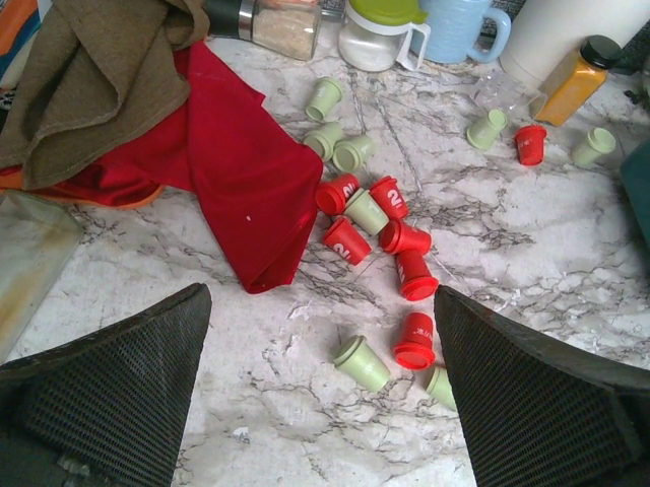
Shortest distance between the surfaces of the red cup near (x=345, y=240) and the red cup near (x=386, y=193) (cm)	4
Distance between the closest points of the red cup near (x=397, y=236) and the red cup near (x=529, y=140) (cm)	19
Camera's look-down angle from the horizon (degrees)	62
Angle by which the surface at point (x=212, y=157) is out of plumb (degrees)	77
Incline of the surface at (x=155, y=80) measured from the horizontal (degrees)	11
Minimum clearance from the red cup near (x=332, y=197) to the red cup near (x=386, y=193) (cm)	1
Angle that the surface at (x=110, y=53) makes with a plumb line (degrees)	74
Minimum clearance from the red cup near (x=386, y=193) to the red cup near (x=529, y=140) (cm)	18
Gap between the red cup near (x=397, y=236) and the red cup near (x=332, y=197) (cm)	4
